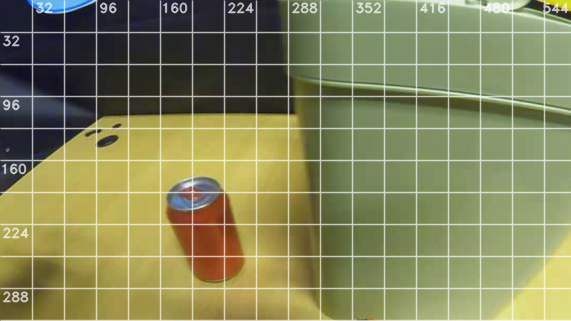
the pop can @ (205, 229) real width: 5.8 cm
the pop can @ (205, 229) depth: 30.0 cm
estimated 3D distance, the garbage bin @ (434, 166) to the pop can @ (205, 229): 21.0 cm
